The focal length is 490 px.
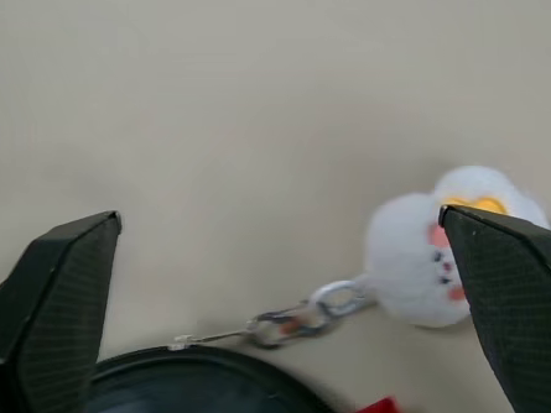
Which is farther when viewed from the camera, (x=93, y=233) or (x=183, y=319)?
(x=183, y=319)

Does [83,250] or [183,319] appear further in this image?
[183,319]

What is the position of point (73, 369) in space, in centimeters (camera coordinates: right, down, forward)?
(-3.1, 2.5, 7.4)

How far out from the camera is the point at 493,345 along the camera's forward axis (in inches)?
3.60

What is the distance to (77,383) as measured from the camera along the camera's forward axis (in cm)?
7.6

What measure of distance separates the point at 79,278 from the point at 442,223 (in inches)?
3.09

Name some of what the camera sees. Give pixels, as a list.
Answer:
- pompom charm (432, 245)

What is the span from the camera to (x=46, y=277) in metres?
0.068

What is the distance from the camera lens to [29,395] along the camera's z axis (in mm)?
60

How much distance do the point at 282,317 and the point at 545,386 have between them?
131 mm

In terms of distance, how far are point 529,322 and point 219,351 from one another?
12.7 centimetres

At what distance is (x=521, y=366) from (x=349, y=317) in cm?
12.0

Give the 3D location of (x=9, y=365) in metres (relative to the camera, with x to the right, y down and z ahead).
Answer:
(-0.032, 0.019, 0.057)

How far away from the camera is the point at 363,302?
20.3 cm

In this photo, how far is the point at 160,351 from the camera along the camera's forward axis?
18.8cm

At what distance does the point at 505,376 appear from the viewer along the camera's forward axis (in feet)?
0.285

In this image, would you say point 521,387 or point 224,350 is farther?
point 224,350

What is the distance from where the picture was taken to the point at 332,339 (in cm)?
19.8
